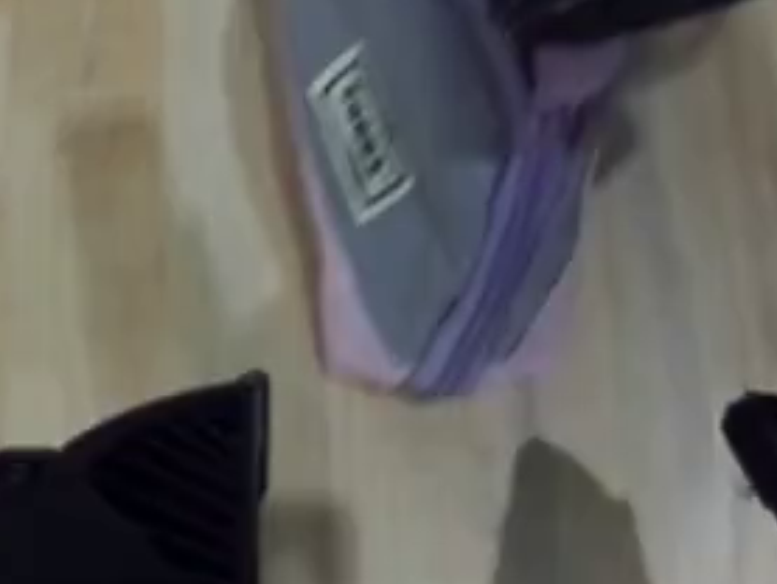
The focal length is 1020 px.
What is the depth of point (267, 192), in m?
0.309
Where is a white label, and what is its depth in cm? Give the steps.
Position in the image: (352, 127)
Opposite edges: (330, 64), (385, 208)
Span in pixels = √((385 − 330)² + (208 − 64)²) = 154 px
True span ≈ 4.3 cm
Depth = focal length × true span ÷ span in pixels = 1020 × 4.3 ÷ 154 = 28.5 cm
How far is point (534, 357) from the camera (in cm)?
29.8
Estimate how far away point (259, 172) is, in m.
0.310
